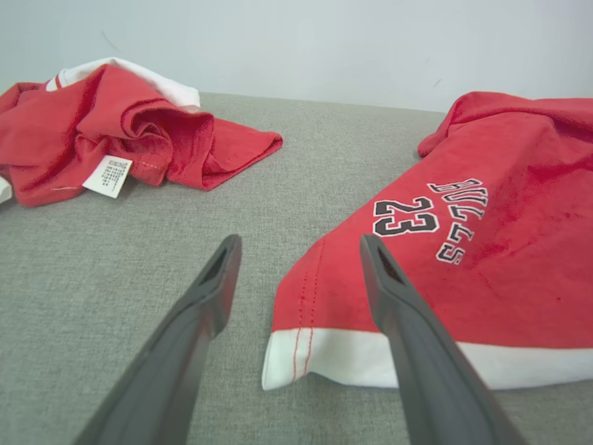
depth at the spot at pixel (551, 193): 18.5 cm
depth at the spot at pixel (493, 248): 16.5 cm
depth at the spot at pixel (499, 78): 52.1 cm
